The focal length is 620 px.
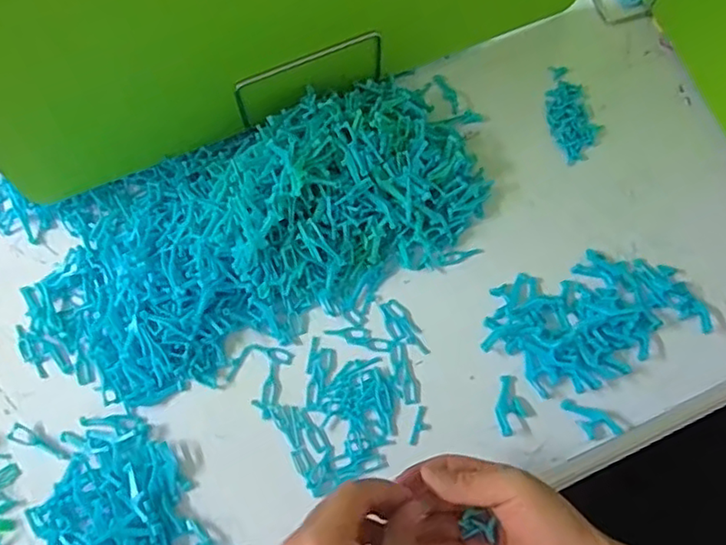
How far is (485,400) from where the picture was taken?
20.72 inches

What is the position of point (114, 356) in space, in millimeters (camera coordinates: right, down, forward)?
(-217, 73, 537)

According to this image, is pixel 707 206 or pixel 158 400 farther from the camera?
pixel 707 206

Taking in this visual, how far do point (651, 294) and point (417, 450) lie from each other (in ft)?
0.831

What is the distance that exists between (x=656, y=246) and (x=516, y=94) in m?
0.211

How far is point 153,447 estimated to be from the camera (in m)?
0.509

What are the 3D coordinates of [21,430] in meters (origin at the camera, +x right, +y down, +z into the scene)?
(-0.287, 0.133, 0.518)

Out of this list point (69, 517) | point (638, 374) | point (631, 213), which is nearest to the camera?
point (69, 517)

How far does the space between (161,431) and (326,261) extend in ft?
0.665

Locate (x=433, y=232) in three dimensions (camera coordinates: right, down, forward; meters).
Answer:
(0.065, -0.037, 0.570)

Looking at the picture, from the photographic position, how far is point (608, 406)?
20.62 inches

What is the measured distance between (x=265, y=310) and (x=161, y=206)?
0.474 feet

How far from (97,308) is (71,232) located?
0.287 feet

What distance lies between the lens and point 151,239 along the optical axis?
56.1 centimetres

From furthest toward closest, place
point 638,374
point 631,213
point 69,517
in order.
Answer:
point 631,213 > point 638,374 > point 69,517

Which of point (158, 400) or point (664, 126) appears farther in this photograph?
point (664, 126)

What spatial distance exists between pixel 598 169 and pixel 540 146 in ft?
0.198

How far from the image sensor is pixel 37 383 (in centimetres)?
53.8

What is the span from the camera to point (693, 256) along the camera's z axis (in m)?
0.571

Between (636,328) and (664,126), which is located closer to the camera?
(636,328)

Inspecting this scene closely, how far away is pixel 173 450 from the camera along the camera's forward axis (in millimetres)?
515

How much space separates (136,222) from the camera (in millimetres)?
578

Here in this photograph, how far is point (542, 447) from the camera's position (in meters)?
0.516
